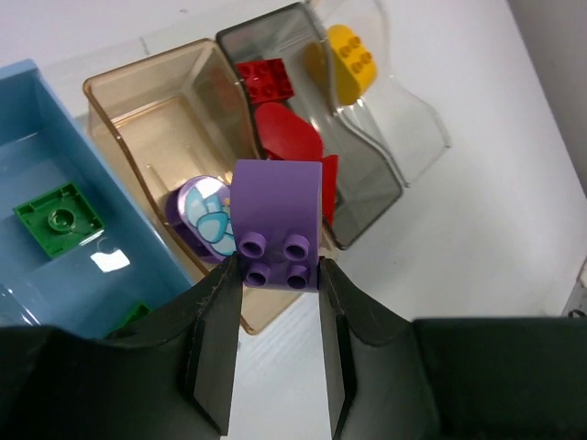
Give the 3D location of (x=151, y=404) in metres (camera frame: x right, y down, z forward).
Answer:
(-0.024, 0.030, 0.058)

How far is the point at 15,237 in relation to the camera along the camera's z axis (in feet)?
0.66

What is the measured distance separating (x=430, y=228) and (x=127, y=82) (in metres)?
0.32

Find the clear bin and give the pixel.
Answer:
(413, 118)

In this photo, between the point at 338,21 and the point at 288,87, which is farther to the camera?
the point at 338,21

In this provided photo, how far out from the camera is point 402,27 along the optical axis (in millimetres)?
405

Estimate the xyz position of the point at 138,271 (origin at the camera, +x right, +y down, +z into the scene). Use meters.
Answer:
(-0.102, 0.033, 0.230)

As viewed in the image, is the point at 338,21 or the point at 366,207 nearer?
the point at 366,207

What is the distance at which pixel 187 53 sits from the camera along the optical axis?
0.20 meters

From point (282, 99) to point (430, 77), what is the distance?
0.760 feet

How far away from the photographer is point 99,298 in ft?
0.72

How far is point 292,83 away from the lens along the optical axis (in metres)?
0.30

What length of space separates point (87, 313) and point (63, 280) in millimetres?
24

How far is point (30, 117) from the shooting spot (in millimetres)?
189

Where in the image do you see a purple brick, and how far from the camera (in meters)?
(275, 196), 0.122 meters

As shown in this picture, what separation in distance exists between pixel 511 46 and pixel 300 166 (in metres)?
0.58

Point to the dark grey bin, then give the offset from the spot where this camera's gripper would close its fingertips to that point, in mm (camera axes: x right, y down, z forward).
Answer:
[367, 179], offset (66, -53, 152)

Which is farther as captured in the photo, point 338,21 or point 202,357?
point 338,21

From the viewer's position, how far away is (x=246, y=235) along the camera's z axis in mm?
128

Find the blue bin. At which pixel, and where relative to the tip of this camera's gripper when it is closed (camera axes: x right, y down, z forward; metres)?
(37, 137), offset (-0.146, -0.067, 0.060)

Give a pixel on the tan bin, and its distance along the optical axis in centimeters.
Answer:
(156, 137), 24.9 centimeters

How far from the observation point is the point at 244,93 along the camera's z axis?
0.22 m
